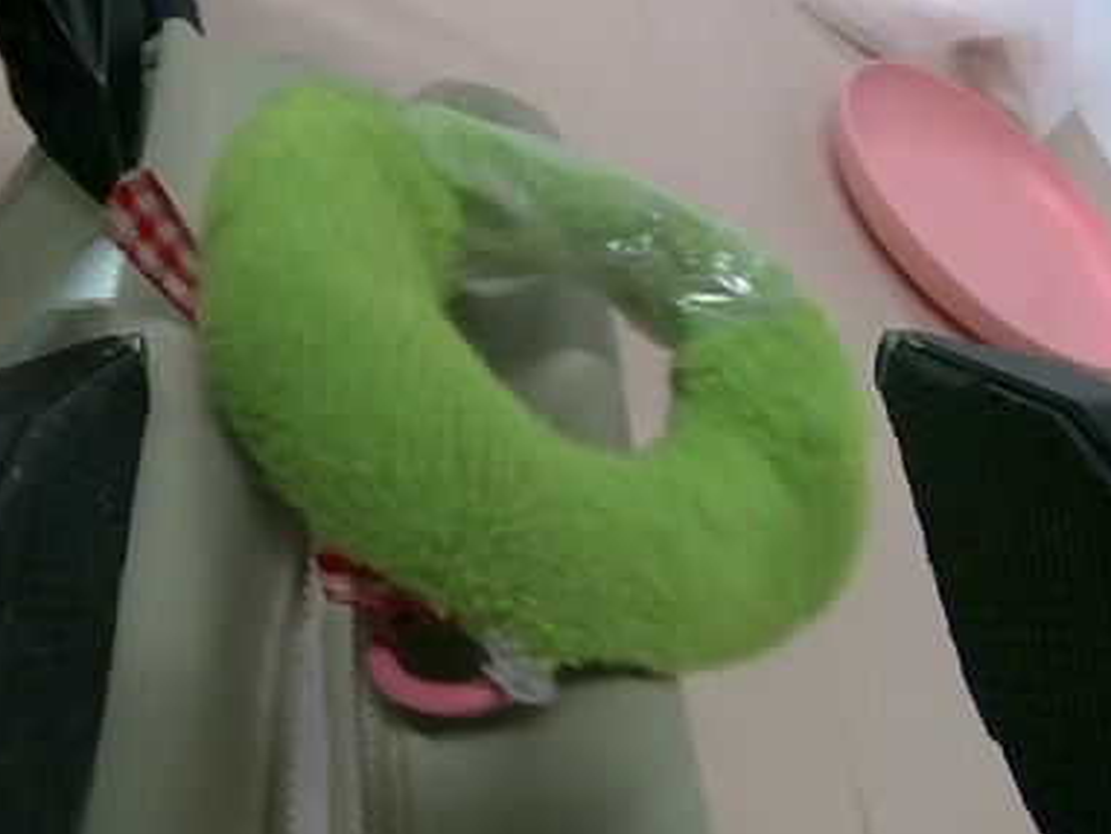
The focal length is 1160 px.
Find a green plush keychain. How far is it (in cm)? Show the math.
Position in the image: (675, 555)
Edge pixels: (202, 262), (861, 531)
Apparent span = sqrt((861 - 202)^2 + (531 - 262)^2) = 712 px
Real span: about 7.1 cm
Depth = focal length * real span / apparent span = 1160 * 7.1 / 712 = 11.6 cm
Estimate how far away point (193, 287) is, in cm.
12.0
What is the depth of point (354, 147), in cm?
11.6
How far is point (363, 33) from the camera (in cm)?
42.9
